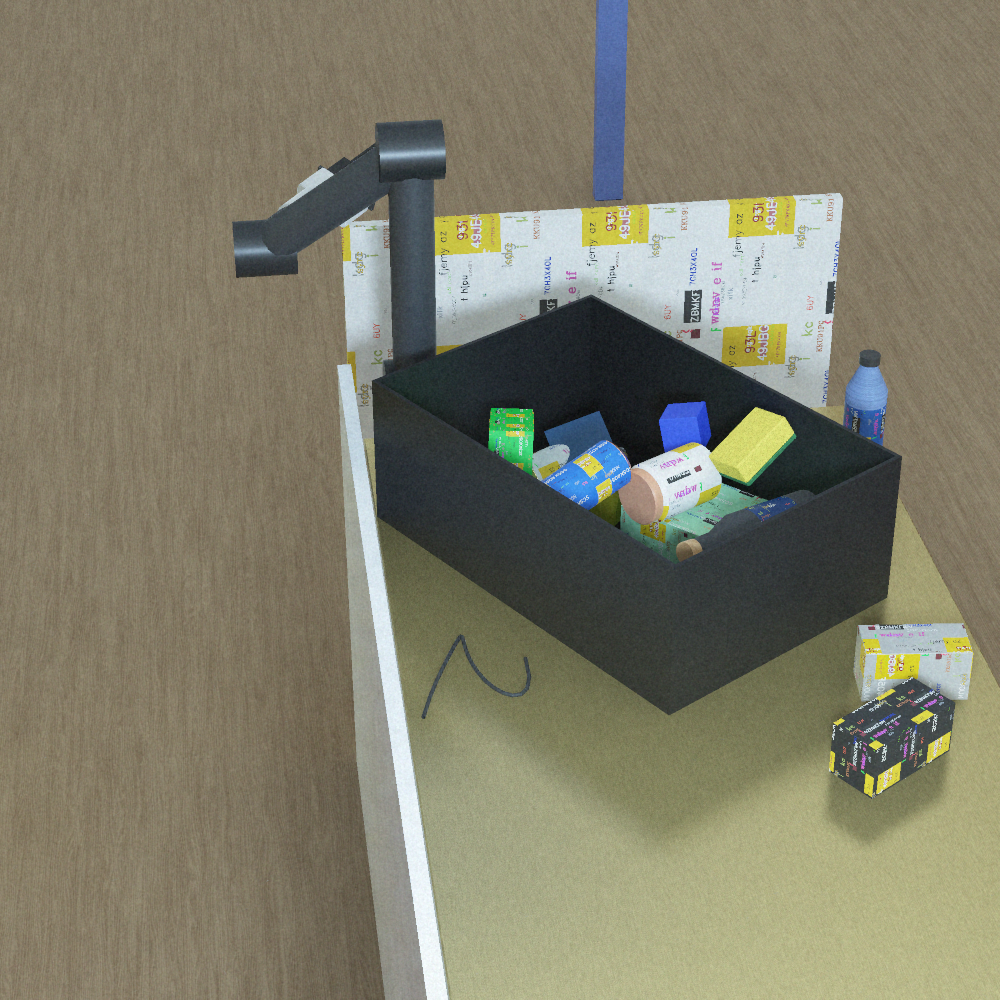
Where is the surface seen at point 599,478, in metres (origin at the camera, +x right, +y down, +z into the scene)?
(0.129, -0.028, 2.924)

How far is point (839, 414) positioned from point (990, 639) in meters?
0.77

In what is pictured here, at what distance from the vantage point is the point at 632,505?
299.1 centimetres

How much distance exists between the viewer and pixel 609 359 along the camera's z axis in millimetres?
3305

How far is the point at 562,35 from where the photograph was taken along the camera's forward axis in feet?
21.48

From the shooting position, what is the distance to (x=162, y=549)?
426.1cm

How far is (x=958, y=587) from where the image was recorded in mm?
4141

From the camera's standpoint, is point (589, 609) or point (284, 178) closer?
point (589, 609)

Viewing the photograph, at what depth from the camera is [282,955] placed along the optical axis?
3.33m

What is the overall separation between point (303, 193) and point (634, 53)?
3.32m

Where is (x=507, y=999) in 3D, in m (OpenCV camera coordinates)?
(0.008, 0.528, 2.390)

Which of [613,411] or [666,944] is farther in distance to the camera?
[613,411]

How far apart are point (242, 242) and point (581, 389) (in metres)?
0.55

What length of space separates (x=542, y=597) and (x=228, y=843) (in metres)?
0.88

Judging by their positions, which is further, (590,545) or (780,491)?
(780,491)

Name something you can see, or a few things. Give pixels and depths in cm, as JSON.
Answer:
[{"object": "box", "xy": [913, 657], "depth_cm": 279.1}, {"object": "jar", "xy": [670, 484], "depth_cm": 296.1}]

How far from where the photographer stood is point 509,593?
117.85 inches

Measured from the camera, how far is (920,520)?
4.33 m
